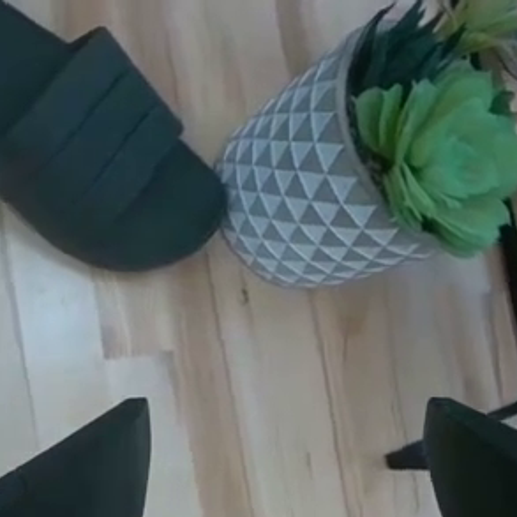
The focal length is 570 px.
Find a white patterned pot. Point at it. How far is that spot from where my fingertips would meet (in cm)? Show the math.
Where the fingertips would meet: at (290, 418), depth ≈ 10.9 cm
White patterned pot: at (313, 232), depth ≈ 32.0 cm
Forward = object depth - fingertip depth = 32.0 - 10.9 = 21.1 cm
Right of the fingertips ≈ 3.3 cm
Down from the fingertips ≈ -6.8 cm
Distance = √(forward² + right² + down²) = √(21.1² + 3.3² + (-6.8)²) = 22.4 cm
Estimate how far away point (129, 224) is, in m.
0.309
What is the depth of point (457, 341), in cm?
49.3
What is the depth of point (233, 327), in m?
0.376
